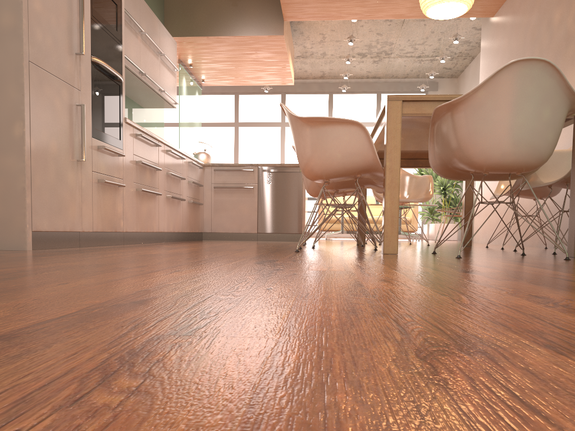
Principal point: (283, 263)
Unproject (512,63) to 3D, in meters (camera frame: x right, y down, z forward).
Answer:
(0.98, -0.86, 2.11)

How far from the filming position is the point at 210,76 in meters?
8.03

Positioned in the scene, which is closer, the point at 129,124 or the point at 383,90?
the point at 129,124

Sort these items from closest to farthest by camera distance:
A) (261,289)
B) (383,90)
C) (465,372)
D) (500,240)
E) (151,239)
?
1. (465,372)
2. (261,289)
3. (151,239)
4. (500,240)
5. (383,90)

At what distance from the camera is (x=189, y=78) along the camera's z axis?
780 cm

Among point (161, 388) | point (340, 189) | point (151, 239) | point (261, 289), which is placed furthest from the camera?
point (151, 239)

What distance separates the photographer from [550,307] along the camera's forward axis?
74 cm

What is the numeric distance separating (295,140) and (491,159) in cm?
107

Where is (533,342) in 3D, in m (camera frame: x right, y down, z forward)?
(0.25, 0.08, 0.49)

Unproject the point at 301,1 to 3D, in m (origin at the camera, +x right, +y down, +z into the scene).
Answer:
(0.20, -3.05, 5.77)

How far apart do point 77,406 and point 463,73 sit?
36.4 ft

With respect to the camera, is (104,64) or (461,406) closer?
(461,406)

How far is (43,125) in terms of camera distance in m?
2.48

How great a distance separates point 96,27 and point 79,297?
2.84m

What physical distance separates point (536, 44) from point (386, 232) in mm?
3577

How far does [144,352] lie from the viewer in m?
0.43

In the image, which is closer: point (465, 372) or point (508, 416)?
point (508, 416)

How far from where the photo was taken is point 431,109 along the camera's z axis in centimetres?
252

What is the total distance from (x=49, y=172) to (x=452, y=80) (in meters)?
9.80

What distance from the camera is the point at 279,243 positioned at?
481 cm

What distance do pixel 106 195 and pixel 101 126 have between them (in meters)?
0.43

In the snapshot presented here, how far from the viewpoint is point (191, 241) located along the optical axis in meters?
5.26

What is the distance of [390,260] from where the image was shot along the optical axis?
2.01 m
